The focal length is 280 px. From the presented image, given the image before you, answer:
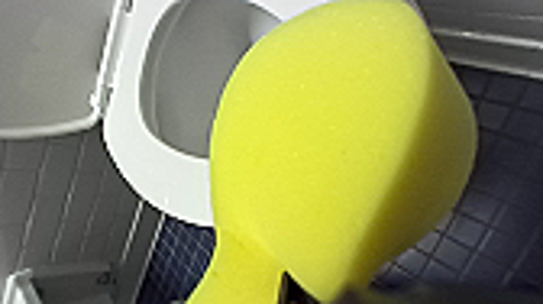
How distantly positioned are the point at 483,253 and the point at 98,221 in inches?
39.91

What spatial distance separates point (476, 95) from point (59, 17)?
0.724 meters

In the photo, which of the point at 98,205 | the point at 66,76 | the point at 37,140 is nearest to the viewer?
the point at 66,76

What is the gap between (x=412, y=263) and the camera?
546 mm

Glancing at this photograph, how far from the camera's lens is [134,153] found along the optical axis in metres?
0.425

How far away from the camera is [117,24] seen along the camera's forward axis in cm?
46.5

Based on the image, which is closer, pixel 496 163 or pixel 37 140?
pixel 496 163

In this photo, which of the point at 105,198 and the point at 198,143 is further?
the point at 105,198

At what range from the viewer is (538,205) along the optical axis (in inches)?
17.74

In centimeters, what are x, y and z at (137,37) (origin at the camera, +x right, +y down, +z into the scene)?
(-20.6, -19.1, 45.8)

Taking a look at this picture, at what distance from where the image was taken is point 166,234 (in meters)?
1.072

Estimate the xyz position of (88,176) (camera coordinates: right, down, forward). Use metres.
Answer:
(-0.517, 0.064, 0.832)

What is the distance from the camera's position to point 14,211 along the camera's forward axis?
0.731 metres

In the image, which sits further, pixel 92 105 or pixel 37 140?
pixel 37 140

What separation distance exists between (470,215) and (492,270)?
0.093m

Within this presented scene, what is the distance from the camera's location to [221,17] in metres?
0.490

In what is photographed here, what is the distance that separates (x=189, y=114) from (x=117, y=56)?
0.154m

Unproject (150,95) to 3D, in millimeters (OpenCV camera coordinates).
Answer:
(-193, -101, 480)

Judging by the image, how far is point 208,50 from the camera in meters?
0.522

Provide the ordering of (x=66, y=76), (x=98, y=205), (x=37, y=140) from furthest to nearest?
(x=98, y=205)
(x=37, y=140)
(x=66, y=76)

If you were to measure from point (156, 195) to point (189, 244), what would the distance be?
677mm

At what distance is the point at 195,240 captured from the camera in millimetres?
969

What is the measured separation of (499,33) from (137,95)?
62.9 centimetres
